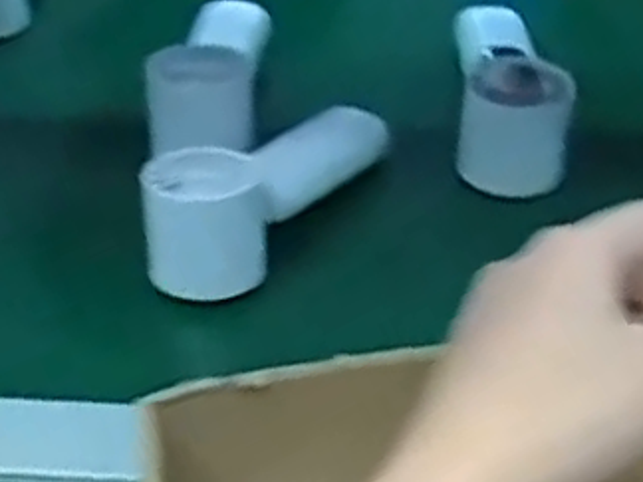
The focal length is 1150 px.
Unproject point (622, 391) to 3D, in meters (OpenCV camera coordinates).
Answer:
(0.080, 0.040, 0.307)

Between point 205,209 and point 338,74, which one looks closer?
point 205,209

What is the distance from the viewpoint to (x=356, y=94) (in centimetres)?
124.6

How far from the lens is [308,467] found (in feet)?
1.44

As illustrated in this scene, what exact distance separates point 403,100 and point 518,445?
965 mm

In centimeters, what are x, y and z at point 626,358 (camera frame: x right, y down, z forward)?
(8.1, 3.1, 31.0)

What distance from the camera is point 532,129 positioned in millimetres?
596

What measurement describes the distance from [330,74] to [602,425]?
96.9 cm

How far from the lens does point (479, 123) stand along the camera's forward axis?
0.59m

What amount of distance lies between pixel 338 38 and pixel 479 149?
0.65 metres

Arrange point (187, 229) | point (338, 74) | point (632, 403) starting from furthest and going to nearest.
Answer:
point (338, 74), point (187, 229), point (632, 403)

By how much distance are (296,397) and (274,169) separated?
0.15m

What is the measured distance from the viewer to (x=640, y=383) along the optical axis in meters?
0.31

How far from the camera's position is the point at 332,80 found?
1245 millimetres

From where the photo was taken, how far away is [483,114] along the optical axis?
59.3 cm

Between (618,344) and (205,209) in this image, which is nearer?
(618,344)

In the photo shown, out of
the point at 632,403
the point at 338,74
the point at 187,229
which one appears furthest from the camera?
the point at 338,74

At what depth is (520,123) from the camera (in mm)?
595

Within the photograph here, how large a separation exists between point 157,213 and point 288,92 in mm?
751

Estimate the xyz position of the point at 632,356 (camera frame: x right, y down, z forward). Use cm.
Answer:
(8.3, 3.1, 31.1)

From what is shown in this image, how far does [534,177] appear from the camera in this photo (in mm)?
602
